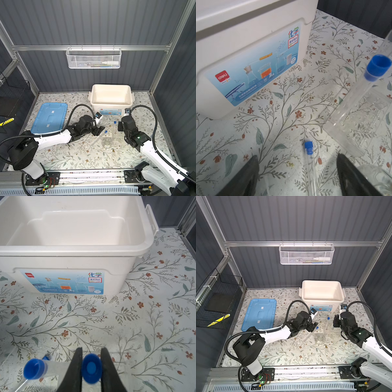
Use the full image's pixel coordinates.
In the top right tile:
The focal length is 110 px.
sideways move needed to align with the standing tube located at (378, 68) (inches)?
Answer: Looks like 2.7 in to the right.
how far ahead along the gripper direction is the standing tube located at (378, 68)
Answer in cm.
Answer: Roughly 3.0 cm ahead of the tips.
